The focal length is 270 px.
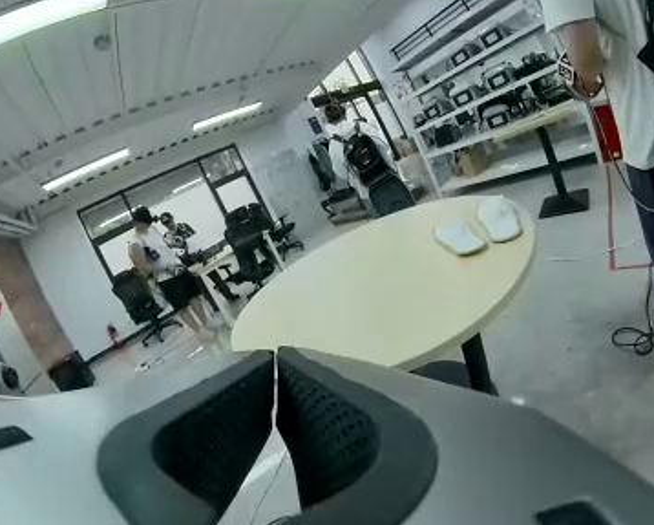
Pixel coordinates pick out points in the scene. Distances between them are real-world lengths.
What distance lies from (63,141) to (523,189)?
5301 millimetres

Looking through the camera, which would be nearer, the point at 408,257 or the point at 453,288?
the point at 453,288

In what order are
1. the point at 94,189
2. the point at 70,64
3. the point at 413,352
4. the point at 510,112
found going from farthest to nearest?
1. the point at 94,189
2. the point at 510,112
3. the point at 70,64
4. the point at 413,352

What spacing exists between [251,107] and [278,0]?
74.25 inches

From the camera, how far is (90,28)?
110.9 cm

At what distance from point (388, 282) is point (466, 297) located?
245 mm

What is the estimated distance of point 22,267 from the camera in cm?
286.1

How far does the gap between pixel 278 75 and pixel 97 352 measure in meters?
5.744

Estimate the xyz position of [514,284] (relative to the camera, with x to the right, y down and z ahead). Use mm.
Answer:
(355, 51, 498)

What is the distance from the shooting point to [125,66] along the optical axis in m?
1.782

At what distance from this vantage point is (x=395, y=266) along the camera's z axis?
2.726 feet

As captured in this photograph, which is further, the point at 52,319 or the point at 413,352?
the point at 52,319

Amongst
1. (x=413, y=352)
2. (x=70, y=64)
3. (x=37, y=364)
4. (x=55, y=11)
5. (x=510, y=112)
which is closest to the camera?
(x=413, y=352)

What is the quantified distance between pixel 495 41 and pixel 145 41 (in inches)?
137.90

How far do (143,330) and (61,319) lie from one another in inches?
59.49

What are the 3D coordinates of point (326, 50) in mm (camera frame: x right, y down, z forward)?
(116, -3562, 3880)

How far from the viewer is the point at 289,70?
3904mm

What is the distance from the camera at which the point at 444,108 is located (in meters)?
3.115

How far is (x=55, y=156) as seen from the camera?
2110 millimetres

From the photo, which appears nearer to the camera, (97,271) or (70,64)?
(70,64)

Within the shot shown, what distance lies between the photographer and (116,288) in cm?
340.1

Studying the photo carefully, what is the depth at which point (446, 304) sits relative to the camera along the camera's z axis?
0.561 meters

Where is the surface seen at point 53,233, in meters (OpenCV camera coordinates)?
(-4.685, -0.313, 3.380)
